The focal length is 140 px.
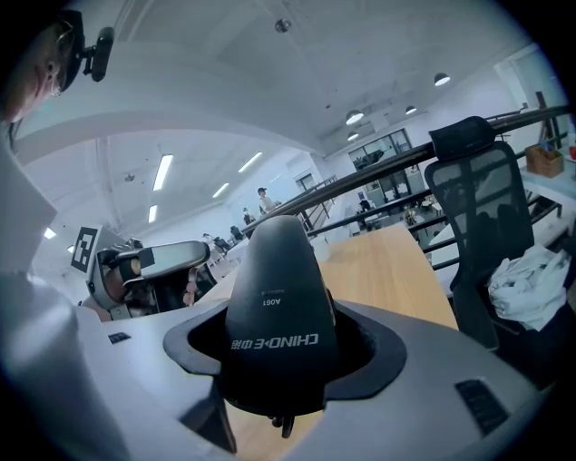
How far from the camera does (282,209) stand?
0.896m

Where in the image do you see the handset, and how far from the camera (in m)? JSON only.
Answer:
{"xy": [278, 307], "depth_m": 0.077}

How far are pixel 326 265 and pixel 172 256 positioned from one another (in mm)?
513

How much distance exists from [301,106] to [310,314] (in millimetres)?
4140

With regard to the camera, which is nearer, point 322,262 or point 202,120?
point 322,262

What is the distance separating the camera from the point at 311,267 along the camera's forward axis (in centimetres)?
10.0

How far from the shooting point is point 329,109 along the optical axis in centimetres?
325.0

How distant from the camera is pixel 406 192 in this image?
198.84 inches

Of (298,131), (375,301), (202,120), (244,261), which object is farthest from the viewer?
(298,131)

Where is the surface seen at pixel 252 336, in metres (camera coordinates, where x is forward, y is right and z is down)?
(0.063, -0.019, 0.058)

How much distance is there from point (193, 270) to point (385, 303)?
38.4cm

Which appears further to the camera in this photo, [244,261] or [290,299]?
[244,261]

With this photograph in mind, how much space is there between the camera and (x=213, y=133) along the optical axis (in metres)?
2.766

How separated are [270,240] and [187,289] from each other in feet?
0.443

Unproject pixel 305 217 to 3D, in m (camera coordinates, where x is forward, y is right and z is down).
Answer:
(2.182, 0.275, -0.211)

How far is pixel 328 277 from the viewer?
46.1 cm

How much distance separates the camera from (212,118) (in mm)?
1071

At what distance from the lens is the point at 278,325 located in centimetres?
6.7
